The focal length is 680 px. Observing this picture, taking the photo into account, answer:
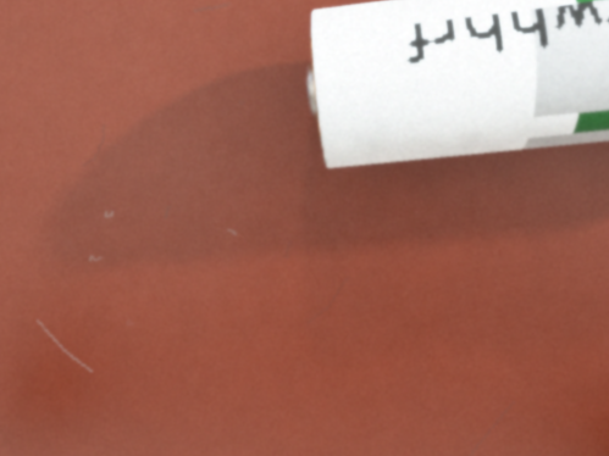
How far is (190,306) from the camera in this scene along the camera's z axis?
11.2 cm

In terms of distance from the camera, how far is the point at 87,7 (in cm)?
10.4

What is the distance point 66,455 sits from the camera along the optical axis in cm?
12.0

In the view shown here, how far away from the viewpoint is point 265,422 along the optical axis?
11.5 centimetres

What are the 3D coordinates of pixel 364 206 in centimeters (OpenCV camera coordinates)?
(0.9, -0.3, 10.7)

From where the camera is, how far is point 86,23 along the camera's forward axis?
0.104 meters

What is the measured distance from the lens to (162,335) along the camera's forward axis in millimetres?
114

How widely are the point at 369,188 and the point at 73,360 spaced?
0.059 metres

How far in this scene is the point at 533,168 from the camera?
0.104m

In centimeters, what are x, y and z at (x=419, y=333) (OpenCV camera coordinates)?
(1.9, 1.7, 11.0)

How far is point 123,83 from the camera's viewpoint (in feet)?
0.347
